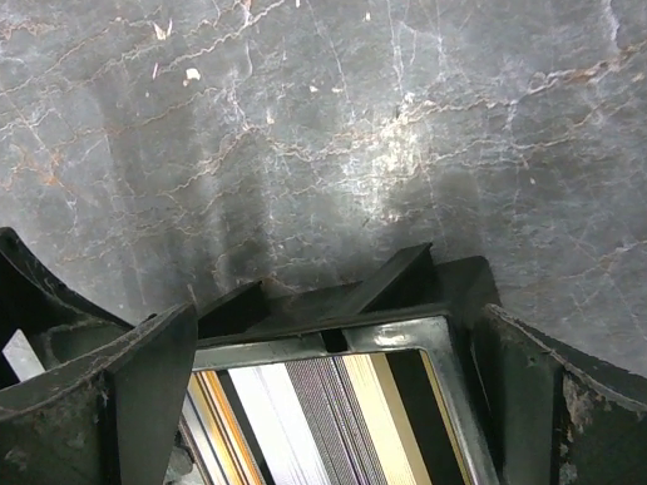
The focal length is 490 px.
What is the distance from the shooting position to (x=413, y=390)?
0.553ft

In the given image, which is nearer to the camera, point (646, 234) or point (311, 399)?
point (646, 234)

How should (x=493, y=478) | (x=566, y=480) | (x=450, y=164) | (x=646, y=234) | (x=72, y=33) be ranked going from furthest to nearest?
1. (x=72, y=33)
2. (x=450, y=164)
3. (x=646, y=234)
4. (x=493, y=478)
5. (x=566, y=480)

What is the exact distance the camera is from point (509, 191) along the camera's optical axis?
17.7cm

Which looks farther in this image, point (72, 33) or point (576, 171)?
point (72, 33)

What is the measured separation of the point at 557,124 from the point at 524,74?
20mm

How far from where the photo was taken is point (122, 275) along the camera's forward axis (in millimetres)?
300

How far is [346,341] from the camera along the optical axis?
132mm

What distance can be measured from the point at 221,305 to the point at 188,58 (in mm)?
114

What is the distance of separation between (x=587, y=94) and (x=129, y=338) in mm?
154

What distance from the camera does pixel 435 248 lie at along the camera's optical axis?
197mm

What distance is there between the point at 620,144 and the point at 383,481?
14.8 centimetres

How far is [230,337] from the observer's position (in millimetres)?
156

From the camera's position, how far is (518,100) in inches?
6.57

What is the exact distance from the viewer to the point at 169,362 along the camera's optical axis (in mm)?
127

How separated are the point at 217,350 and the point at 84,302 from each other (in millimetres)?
135

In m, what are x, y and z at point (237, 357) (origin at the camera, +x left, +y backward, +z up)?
(0.027, -0.153, -0.036)

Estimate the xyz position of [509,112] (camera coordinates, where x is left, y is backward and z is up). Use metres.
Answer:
(-0.065, -0.169, 0.045)

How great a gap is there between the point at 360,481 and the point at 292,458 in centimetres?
3.2

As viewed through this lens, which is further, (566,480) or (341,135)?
(341,135)

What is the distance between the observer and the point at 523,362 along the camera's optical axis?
0.109 m

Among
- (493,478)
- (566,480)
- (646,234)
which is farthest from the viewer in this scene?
(646,234)

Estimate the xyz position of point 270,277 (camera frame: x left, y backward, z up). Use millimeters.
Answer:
(26, -244, -17)
